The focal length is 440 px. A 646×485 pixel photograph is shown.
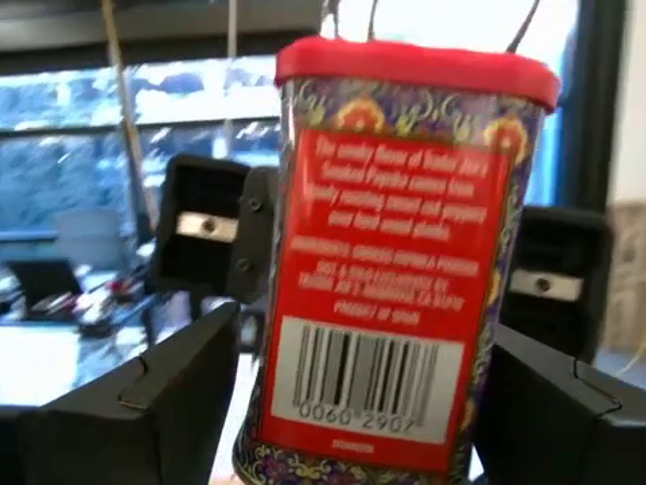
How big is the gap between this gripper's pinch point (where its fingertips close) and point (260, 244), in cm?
8.1

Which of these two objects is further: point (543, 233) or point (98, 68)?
point (98, 68)

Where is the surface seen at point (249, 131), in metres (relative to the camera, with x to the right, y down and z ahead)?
(-0.521, -0.780, 3.050)

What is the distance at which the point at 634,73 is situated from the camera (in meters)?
2.842

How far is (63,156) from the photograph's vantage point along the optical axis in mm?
3086

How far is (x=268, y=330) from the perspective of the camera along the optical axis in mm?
77

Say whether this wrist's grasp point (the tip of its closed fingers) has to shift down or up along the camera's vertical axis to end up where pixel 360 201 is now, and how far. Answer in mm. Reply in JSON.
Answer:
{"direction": "up", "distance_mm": 27}

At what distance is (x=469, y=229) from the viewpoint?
2.79 inches

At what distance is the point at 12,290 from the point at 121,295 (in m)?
0.611

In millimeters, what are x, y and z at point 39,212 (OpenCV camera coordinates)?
(-2160, -230, 3181)

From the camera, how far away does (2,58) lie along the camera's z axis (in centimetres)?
284.6

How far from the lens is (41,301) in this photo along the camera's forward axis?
1975 millimetres

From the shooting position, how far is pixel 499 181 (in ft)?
0.231

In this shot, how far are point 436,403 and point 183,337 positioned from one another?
0.047m

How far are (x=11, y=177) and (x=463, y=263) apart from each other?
389.6 cm

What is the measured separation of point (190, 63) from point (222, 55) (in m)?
0.262

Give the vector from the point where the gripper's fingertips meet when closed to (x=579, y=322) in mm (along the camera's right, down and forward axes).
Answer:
(99, 12, 70)

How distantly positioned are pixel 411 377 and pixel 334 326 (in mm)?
15

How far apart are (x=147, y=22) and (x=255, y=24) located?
2.292 feet

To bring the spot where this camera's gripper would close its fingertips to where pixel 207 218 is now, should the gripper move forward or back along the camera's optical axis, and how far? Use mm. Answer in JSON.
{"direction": "forward", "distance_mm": 79}

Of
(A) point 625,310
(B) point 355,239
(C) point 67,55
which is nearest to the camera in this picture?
(B) point 355,239

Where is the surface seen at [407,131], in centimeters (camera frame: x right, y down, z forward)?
(1.3, -1.7, 7.0)

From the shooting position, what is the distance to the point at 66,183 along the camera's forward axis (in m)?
3.131

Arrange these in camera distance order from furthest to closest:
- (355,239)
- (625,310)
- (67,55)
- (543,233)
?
(625,310) → (67,55) → (543,233) → (355,239)

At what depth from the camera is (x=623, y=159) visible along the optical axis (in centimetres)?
298.2

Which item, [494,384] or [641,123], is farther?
[641,123]
